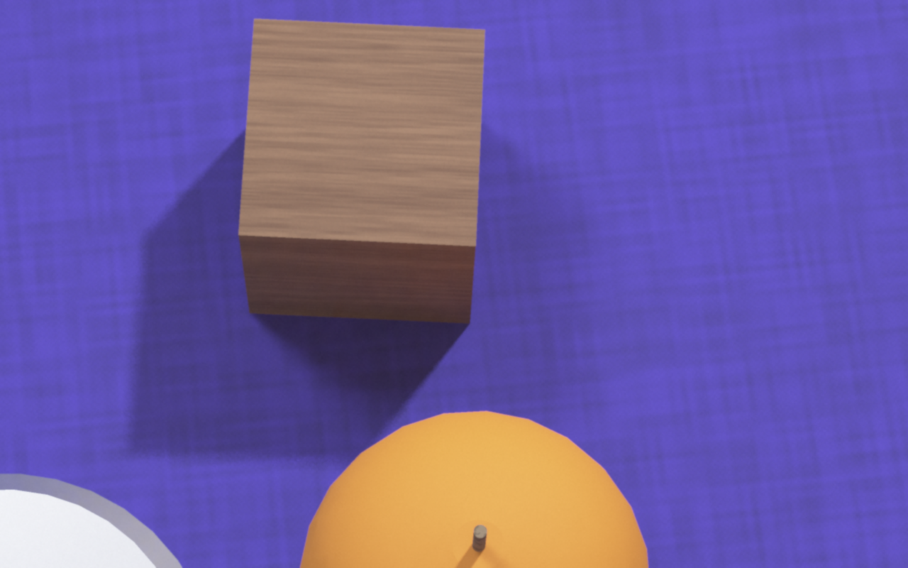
- the block @ <362, 170> distance from the spot at pixel <341, 194>: 0.7 centimetres.
- the spot at pixel <363, 49> distance from the spot at pixel <513, 561>: 11.5 centimetres.
- the spot at pixel <78, 515> distance from the spot at pixel <336, 331>: 13.7 centimetres.
- the spot at pixel <321, 422> distance from the spot at pixel <681, 130>: 10.2 centimetres.
- camera-to-spot at pixel <681, 130> distance: 65.1 centimetres.
- camera depth of the block @ <362, 170>: 59.6 centimetres.
